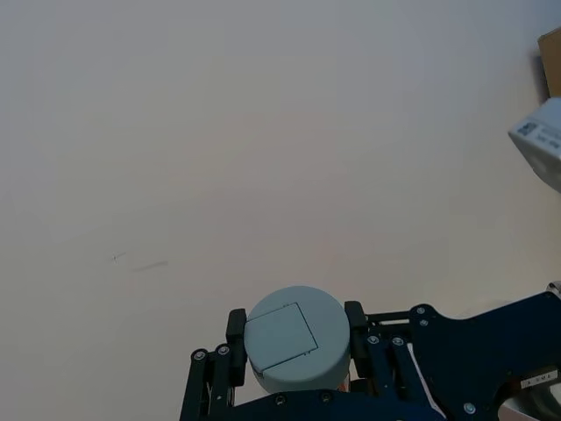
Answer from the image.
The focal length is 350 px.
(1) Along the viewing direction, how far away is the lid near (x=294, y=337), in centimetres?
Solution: It's about 16.4 centimetres away.
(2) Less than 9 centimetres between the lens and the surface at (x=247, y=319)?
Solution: no
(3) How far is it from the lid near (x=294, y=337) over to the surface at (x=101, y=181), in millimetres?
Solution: Close to 292 millimetres.
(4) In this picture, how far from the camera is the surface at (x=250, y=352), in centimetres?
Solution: Roughly 16.3 centimetres.
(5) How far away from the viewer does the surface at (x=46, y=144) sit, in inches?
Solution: Approximately 13.5 inches.
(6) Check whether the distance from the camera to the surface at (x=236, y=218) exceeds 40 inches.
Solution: no
